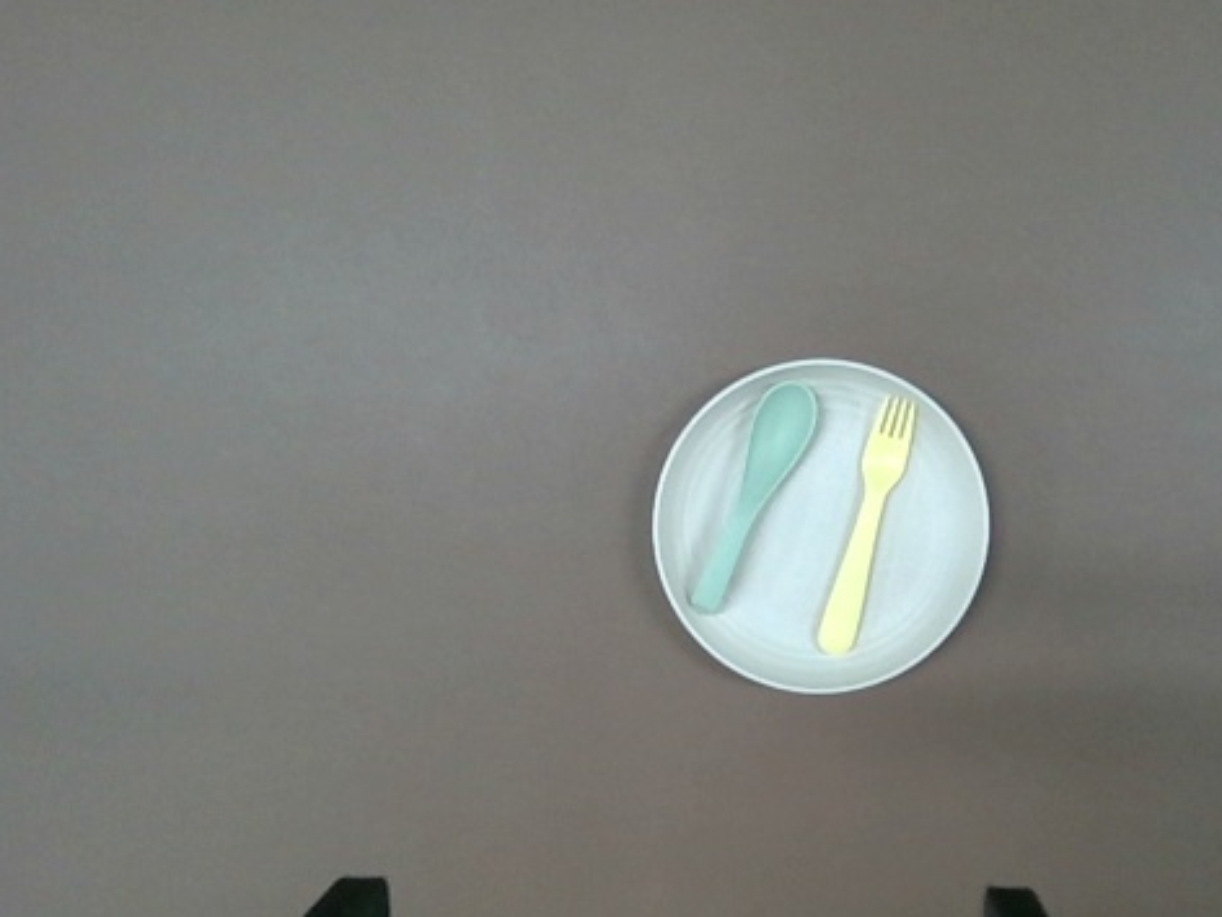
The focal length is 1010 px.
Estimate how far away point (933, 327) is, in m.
0.605
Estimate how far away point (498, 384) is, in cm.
61.4
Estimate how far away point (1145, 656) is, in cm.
62.7
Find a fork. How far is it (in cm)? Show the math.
Position in the image: (884, 462)
Edge pixels: (836, 654), (900, 398)
Size in pixels = √((900 − 836)² + (654 − 398)²) = 264 px
Actual size ≈ 16.1 cm
Distance from the camera = focal length × actual size ÷ size in pixels = 1010 × 16.1 ÷ 264 = 61.6 cm
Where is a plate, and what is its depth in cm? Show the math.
Position in the image: (935, 527)
Edge pixels: (653, 527), (987, 527)
Size in pixels = 987 − 653 = 334 px
Actual size ≈ 20.2 cm
Distance from the camera = focal length × actual size ÷ size in pixels = 1010 × 20.2 ÷ 334 = 61.1 cm
